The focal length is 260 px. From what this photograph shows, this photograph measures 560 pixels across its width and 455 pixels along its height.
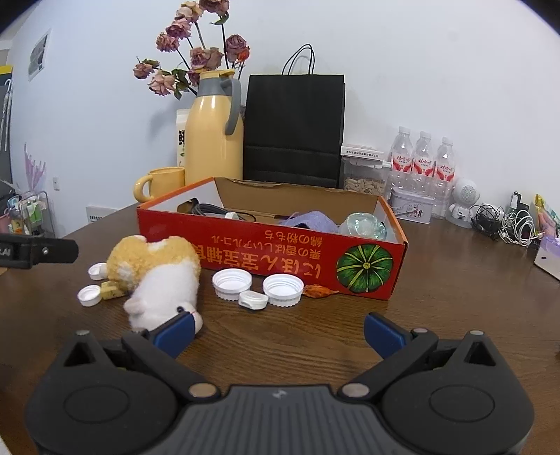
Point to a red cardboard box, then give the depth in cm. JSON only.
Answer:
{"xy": [272, 245], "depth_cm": 27.3}

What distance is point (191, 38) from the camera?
0.62 metres

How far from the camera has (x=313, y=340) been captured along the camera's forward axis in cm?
21.7

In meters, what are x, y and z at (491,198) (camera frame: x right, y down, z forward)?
(0.634, -0.160, 0.578)

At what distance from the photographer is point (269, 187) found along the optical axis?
1.574ft

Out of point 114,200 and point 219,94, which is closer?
point 219,94

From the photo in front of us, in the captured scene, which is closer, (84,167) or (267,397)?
(267,397)

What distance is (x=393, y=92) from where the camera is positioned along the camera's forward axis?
561 millimetres

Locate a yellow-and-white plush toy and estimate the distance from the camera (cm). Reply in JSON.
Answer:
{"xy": [158, 275], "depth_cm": 20.6}

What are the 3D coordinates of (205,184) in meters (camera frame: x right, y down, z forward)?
(-0.140, -0.128, 0.467)

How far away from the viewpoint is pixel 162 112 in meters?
0.78

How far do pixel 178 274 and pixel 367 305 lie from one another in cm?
19.3

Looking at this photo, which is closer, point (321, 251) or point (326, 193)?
point (321, 251)

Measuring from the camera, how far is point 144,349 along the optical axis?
0.07 meters

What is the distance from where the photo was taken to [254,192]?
49.1 cm

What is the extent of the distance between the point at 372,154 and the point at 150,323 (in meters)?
0.53

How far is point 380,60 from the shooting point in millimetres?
530

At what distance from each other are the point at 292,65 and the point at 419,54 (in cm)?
37.1

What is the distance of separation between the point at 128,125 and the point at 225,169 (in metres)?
0.66
